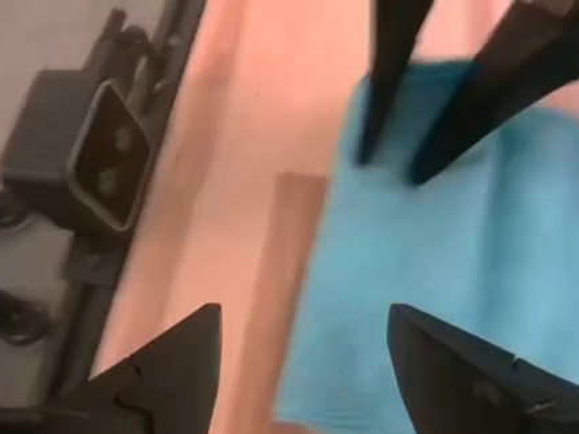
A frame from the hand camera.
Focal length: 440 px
1. Can you tell how far the blue towel located at (532, 247) is from the camera?
around 159 millimeters
2. Looking at the image, is the blue towel located at (532, 247) situated on the gripper's left or right?
right
